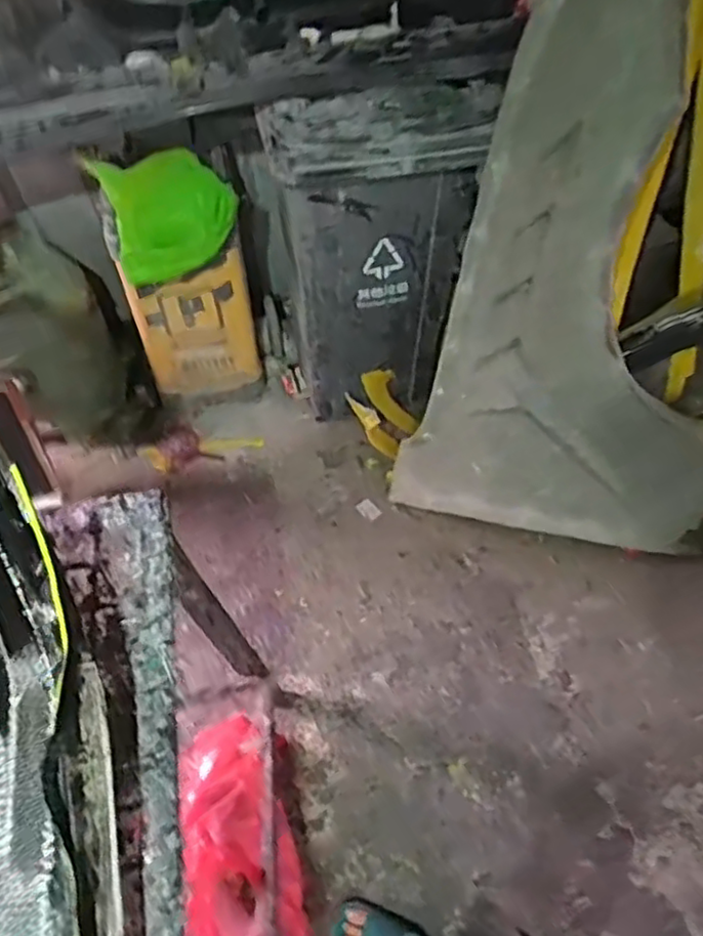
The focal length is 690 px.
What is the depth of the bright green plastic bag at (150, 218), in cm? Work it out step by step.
Edge pixels: (82, 158), (223, 249)
Real size ≈ 37.5 cm
Apparent size = √((223 − 82)² + (249 − 158)²) = 168 px
Depth = focal length × real size / apparent size = 690 × 37.5 / 168 = 154.0 cm
